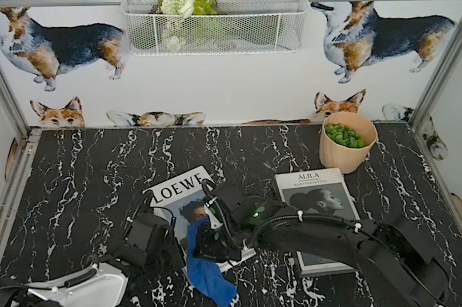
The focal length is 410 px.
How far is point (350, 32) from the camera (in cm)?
106.0
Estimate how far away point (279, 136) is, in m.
1.223
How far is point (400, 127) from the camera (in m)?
1.258
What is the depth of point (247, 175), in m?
1.127
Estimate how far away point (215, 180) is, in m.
1.119
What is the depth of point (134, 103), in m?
1.232
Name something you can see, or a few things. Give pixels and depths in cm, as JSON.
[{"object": "white wire basket", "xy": [250, 16], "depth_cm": 85.5}, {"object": "peach plant pot", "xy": [347, 139], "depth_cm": 105.7}, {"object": "green succulent plant", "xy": [345, 135], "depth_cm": 106.2}]
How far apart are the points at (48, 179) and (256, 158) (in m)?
0.575
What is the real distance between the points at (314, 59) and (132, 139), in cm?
55.7
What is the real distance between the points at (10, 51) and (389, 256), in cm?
99.9
